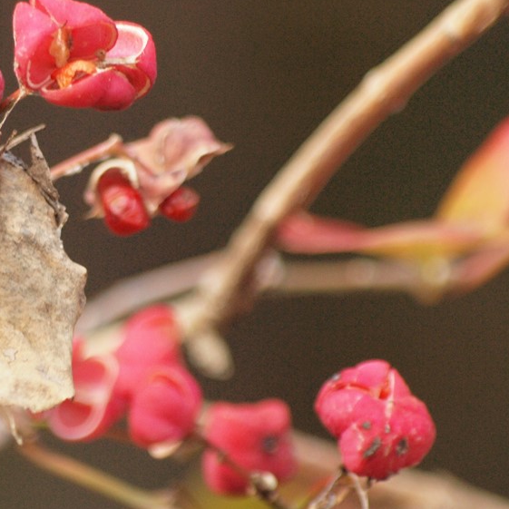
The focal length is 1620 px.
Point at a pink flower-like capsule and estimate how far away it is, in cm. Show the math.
Position in the image: (80, 53)
Endpoints: (14, 27), (153, 83)
Apparent size = sqrt((153 - 14)^2 + (83 - 27)^2) = 150 px
True size: about 1.2 cm
Depth = focal length * true size / apparent size = 1620 * 1.2 / 150 = 13.0 cm
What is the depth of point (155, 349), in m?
0.165
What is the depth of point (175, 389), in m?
0.154
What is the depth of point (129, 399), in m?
0.159
